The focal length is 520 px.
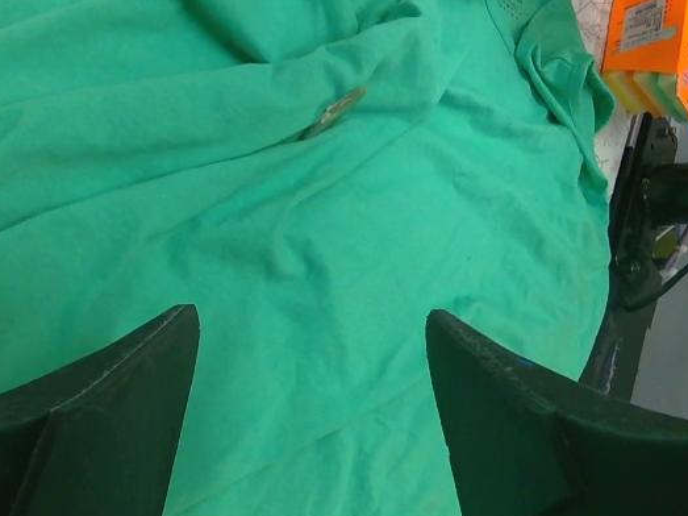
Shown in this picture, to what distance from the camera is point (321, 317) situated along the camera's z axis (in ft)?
0.909

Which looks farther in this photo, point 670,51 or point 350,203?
point 670,51

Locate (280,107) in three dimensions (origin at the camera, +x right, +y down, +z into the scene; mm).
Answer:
(-30, -71, 241)

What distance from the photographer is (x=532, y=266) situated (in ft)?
1.325

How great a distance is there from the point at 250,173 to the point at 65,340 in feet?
0.361

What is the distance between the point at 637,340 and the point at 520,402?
53.5cm

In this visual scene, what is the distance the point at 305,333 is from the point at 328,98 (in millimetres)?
121

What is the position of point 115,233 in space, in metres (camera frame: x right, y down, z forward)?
(-0.095, -0.010, 0.208)

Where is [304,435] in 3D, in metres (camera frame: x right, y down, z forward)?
(-0.021, 0.092, 0.268)

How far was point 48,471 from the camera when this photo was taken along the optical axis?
6.6 centimetres

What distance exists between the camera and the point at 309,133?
264 mm

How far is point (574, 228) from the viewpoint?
424mm

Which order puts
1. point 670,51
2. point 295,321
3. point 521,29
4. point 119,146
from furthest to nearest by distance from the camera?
point 670,51, point 521,29, point 295,321, point 119,146

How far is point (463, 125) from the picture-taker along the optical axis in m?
0.362

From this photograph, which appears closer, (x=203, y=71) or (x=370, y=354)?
(x=203, y=71)

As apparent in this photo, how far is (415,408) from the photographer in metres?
0.321

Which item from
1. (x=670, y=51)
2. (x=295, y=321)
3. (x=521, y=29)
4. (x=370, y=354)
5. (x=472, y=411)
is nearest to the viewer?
(x=472, y=411)

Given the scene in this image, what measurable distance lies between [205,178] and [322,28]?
0.347 ft

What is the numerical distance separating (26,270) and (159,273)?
0.051 metres

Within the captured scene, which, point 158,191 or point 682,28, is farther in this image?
point 682,28

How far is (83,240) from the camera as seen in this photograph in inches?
7.94

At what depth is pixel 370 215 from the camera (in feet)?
0.994

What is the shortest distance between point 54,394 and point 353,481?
0.781ft
